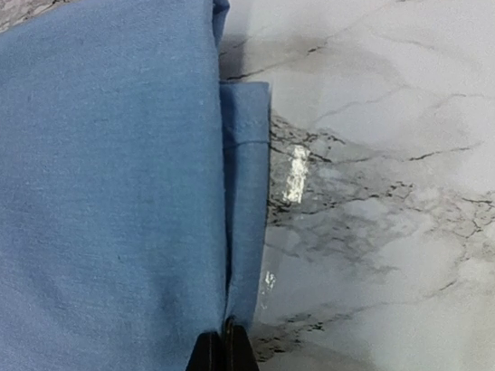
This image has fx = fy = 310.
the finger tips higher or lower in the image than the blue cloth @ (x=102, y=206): lower
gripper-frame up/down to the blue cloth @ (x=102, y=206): 3.4 cm up
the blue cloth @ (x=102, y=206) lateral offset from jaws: 4.0 cm left
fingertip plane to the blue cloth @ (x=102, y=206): 3.5 cm
